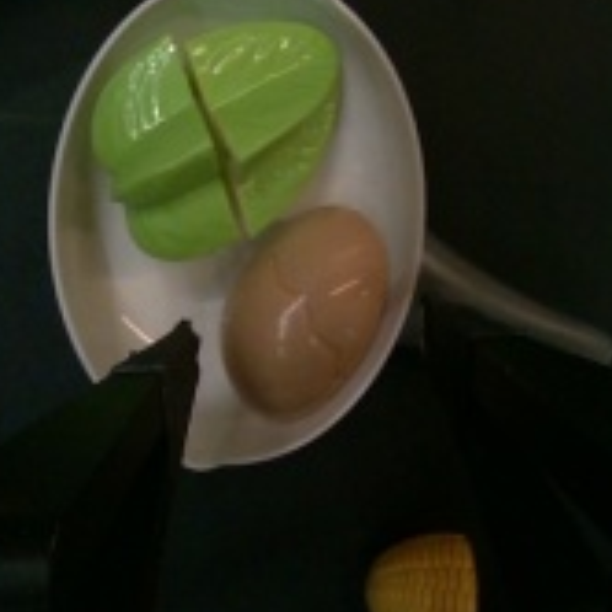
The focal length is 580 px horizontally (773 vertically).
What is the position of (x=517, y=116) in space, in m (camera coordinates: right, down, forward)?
(0.080, -0.054, 0.215)

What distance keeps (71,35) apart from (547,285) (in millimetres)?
189

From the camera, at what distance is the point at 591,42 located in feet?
0.714

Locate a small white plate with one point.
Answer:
[90,285]

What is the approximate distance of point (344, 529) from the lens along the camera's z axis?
0.238 meters

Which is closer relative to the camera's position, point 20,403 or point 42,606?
point 42,606

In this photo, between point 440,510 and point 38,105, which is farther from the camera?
point 440,510

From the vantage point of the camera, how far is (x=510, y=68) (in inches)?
8.29

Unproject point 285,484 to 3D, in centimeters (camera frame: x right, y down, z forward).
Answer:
(-0.8, 5.1, 22.8)

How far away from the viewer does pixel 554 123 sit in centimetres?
22.0

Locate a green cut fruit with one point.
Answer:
(211, 130)

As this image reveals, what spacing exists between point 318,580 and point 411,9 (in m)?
0.169

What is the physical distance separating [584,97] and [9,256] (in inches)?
8.37

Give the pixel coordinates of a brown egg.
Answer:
[307,311]

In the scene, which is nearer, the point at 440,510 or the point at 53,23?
the point at 53,23

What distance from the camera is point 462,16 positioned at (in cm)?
20.2

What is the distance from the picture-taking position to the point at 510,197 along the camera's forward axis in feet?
0.725

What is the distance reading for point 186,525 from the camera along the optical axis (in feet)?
0.723

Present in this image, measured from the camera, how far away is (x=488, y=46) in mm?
207

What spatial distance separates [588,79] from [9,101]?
0.680 feet
